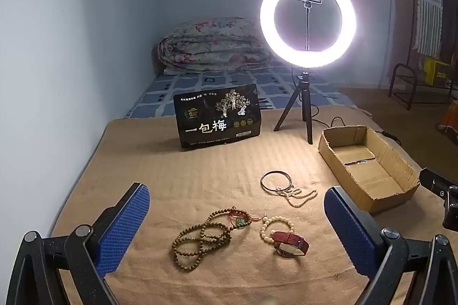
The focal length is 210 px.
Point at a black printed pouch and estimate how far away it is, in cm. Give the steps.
Location: (217, 115)
Edges: (177, 123), (260, 109)
Size in pixels = sqrt((260 - 177)^2 + (123 - 109)^2) = 84 px
Real size: about 23.8 cm
Depth = focal length * real size / size in pixels = 210 * 23.8 / 84 = 59.5 cm
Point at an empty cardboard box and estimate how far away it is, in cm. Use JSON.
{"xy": [366, 167], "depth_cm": 47.6}
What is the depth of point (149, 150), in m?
0.579
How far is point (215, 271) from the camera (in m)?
0.289
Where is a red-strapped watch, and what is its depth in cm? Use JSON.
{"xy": [291, 243], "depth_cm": 28.0}
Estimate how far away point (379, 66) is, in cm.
188.5
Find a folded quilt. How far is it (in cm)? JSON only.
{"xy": [213, 46], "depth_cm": 123.0}
